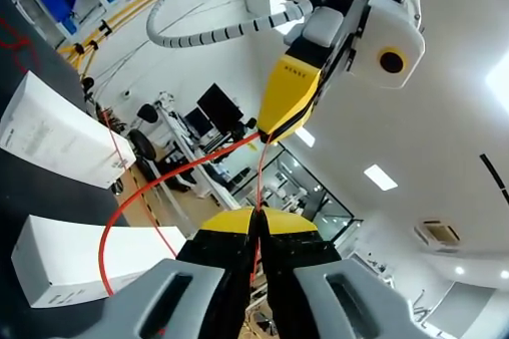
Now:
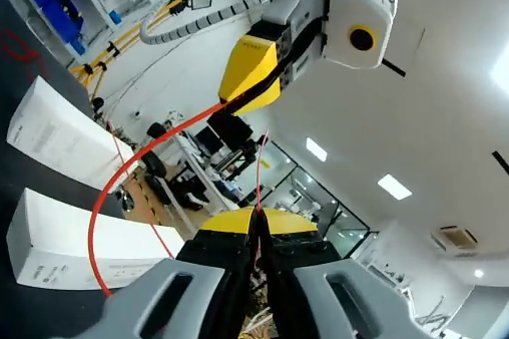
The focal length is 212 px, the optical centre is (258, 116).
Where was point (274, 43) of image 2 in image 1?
[319, 71]
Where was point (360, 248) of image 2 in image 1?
[343, 235]
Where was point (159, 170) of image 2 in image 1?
[149, 152]
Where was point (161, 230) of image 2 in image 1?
[164, 230]
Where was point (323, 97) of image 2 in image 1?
hidden
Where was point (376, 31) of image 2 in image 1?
[408, 57]
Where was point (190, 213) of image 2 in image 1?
[178, 195]
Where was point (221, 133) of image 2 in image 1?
[211, 115]
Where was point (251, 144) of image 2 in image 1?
[240, 127]
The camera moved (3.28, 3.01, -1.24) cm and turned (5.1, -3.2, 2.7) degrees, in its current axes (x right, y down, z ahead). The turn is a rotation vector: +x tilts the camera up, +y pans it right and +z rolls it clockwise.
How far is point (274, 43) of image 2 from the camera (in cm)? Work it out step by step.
In image 1: (319, 71)
Lens distortion: small
Without the rotation = (319, 71) rotated by (-5.1, 3.2, -2.7) degrees = (329, 87)
Disparity in x = 329 - 274 = 55 px
Pixels from centre = 329 - 258 = 71 px
Depth = (focal length · move right - pixels from centre · move ahead) / disparity = (212 · 3.28 - 71 · (-1.24)) / 55 = (695.36 - (-88.04)) / 55 = 783.4 / 55 = 14.2 cm
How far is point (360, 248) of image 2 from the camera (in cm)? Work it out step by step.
In image 1: (343, 235)
Lens distortion: too large to triangulate
Depth ≈ 384.5 cm
